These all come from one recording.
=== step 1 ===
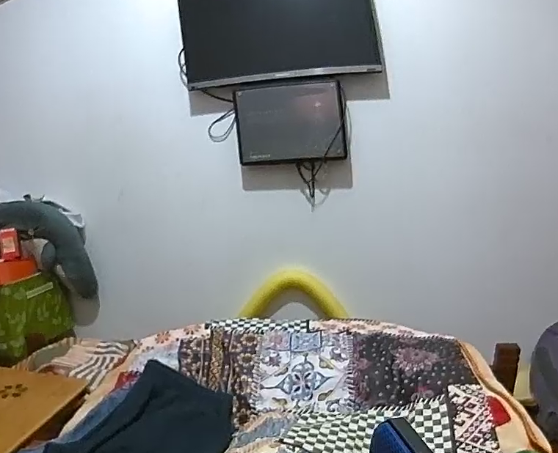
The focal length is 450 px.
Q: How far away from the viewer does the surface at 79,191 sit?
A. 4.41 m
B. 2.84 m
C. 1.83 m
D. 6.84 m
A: C. 1.83 m
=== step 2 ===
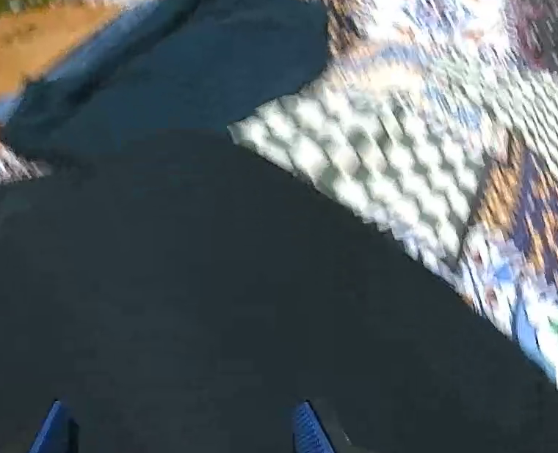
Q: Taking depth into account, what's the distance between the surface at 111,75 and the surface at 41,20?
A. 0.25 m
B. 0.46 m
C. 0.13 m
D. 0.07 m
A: B. 0.46 m
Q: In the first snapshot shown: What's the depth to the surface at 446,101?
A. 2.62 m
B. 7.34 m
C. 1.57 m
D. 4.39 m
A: C. 1.57 m
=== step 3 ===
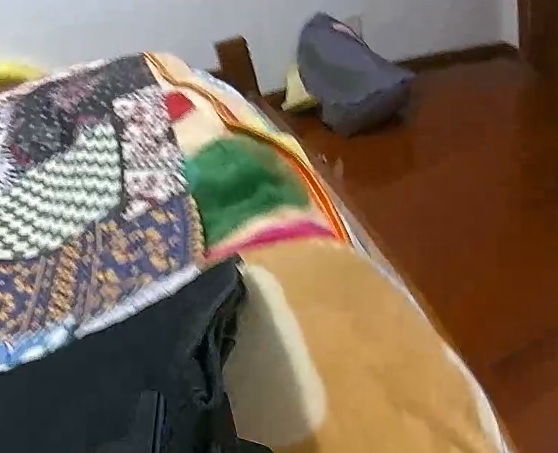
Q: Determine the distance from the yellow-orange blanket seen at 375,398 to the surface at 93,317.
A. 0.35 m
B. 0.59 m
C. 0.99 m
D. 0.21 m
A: D. 0.21 m
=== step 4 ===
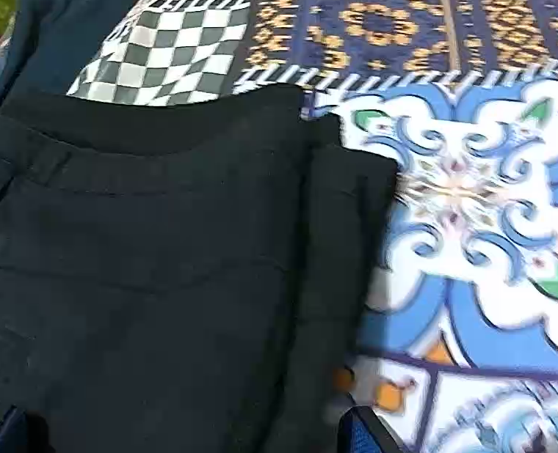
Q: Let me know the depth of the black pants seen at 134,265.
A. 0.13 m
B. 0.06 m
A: A. 0.13 m
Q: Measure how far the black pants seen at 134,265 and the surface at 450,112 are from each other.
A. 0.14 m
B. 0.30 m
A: A. 0.14 m
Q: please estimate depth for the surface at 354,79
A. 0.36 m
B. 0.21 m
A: B. 0.21 m
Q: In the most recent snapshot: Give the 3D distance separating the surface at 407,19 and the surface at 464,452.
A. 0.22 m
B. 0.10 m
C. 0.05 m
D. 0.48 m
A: A. 0.22 m
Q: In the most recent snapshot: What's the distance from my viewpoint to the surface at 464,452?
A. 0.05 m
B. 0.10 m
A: B. 0.10 m
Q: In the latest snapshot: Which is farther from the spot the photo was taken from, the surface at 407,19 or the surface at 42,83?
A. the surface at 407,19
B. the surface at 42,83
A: B. the surface at 42,83
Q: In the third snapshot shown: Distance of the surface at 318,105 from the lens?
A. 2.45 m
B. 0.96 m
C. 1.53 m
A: C. 1.53 m
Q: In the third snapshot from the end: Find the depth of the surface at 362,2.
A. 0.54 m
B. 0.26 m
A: A. 0.54 m
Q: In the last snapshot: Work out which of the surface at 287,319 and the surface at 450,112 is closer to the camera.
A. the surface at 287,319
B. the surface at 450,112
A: A. the surface at 287,319
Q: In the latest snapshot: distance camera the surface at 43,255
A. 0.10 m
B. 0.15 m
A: B. 0.15 m
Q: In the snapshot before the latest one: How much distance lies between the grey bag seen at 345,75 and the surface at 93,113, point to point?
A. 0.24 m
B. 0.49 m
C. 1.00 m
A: C. 1.00 m
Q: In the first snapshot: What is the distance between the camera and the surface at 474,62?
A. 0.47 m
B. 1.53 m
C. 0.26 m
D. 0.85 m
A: B. 1.53 m
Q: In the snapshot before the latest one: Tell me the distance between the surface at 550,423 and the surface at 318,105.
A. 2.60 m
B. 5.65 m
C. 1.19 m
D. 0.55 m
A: C. 1.19 m
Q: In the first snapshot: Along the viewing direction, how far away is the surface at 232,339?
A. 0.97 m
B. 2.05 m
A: A. 0.97 m
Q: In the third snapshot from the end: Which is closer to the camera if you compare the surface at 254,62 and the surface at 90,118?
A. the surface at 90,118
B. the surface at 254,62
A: A. the surface at 90,118
